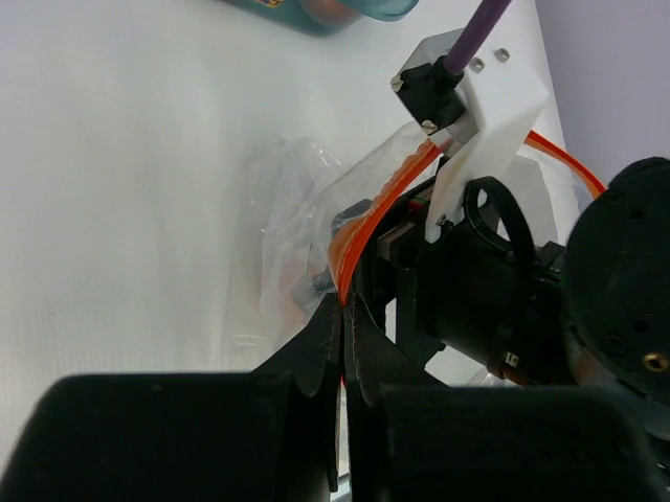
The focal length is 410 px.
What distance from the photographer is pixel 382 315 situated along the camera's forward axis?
0.606 feet

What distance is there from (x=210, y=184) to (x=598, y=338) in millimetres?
274

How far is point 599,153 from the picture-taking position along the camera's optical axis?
65.2 centimetres

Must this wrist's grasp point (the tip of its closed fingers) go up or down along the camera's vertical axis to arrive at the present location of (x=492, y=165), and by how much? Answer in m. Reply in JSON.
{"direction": "up", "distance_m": 0.054}

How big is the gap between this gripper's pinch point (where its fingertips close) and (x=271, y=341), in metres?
0.179

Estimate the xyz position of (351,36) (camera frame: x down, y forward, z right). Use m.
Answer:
(-0.218, 0.411, 0.011)

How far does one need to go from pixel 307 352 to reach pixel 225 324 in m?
0.218

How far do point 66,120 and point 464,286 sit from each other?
0.848 ft

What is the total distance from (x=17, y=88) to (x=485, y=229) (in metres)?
0.279

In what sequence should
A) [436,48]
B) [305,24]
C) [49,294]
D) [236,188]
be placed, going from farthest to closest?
1. [305,24]
2. [236,188]
3. [49,294]
4. [436,48]

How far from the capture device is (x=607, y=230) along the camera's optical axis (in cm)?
9.1

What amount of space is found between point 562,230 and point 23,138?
64.1 cm

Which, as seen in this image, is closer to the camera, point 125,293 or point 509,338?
point 509,338

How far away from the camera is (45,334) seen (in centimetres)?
23.3

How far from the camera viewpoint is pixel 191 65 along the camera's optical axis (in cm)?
30.8

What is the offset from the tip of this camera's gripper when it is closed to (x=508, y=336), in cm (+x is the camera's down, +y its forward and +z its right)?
(1.4, 0.9, 6.4)

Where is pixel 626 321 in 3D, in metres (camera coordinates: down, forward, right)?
(0.014, 0.083, 0.059)

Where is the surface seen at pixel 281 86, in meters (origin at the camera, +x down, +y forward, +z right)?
(-0.143, 0.353, -0.051)

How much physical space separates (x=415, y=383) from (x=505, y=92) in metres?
0.116

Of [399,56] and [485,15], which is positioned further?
[399,56]

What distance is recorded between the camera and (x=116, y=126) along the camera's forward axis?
271mm

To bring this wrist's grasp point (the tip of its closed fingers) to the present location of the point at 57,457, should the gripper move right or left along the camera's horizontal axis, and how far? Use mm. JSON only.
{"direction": "left", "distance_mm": 22}

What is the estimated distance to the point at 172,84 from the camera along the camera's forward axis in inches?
11.70

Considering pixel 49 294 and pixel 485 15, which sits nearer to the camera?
pixel 485 15

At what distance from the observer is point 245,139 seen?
0.325m

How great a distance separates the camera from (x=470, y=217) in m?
0.173

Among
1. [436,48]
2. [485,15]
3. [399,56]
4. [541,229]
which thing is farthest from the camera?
[541,229]
